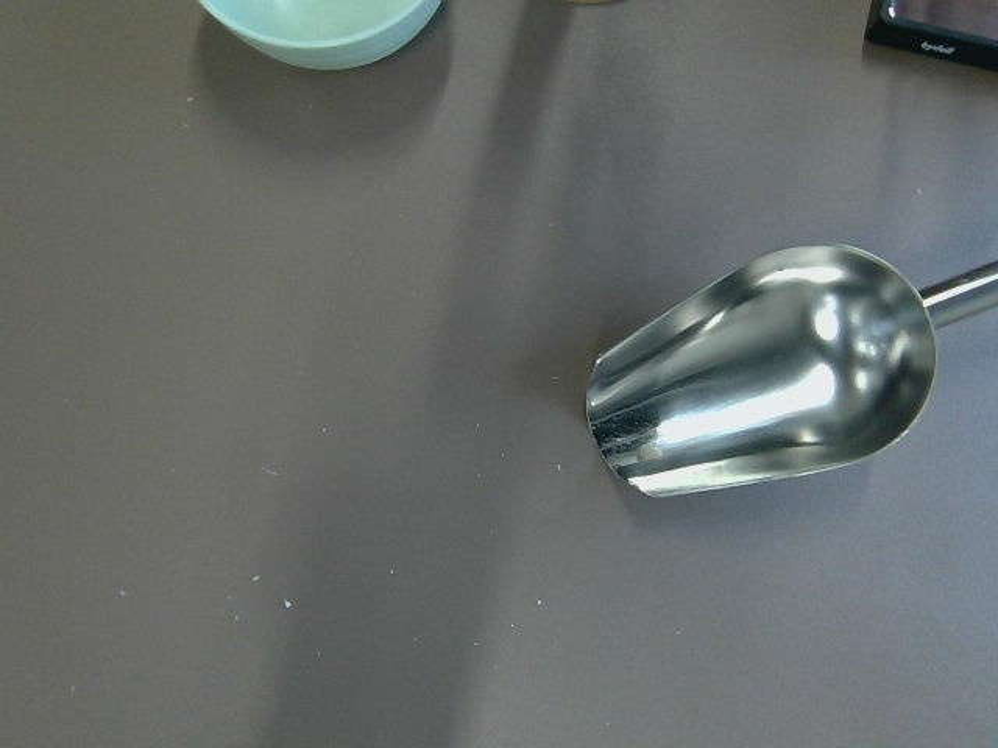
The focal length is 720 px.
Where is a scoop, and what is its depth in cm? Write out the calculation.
Pixel: (764, 373)
Endpoints: (586, 397), (935, 338)
Apparent size = √((935 - 586)² + (397 - 338)²) = 354 px
True size ≈ 15.3 cm
Distance from the camera = focal length · true size / apparent size = 720 · 15.3 / 354 = 31.1 cm
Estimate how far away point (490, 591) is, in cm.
33.8
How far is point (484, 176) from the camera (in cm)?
36.6
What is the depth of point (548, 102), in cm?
37.0
